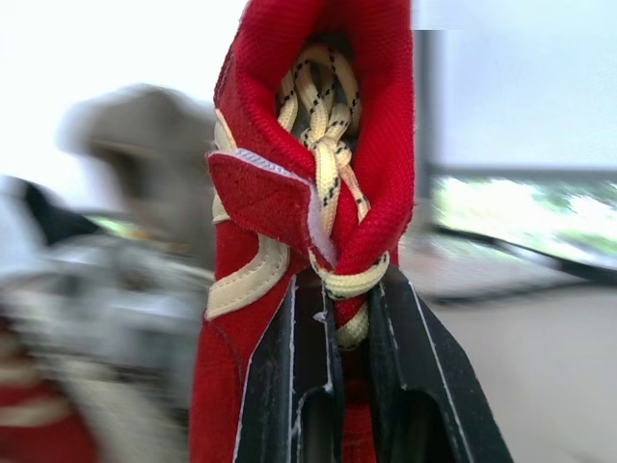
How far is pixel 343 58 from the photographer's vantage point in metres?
0.089

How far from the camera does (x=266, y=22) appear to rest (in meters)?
0.076

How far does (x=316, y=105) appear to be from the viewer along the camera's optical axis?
0.294ft

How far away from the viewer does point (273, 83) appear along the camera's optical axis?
0.282 ft

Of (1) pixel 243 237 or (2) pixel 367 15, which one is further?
(1) pixel 243 237

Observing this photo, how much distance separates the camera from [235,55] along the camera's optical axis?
8.4 cm

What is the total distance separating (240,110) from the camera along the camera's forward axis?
8.6 cm

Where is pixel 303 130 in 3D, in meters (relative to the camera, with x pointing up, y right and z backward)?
(0.025, -0.001, -0.091)

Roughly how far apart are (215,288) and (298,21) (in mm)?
76

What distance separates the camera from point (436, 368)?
0.063 metres

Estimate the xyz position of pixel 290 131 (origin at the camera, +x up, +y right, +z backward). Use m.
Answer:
(0.024, -0.004, -0.091)

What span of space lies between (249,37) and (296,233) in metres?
0.042

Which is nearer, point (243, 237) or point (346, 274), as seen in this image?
point (346, 274)

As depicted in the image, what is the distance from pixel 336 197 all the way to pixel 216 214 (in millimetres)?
50

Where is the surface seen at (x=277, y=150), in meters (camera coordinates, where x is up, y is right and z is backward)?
(0.018, -0.007, -0.081)

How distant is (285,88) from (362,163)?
0.088 feet

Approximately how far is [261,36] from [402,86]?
3.1cm

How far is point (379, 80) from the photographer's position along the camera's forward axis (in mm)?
83

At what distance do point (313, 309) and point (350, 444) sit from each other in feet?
0.106

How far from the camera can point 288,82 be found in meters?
0.090
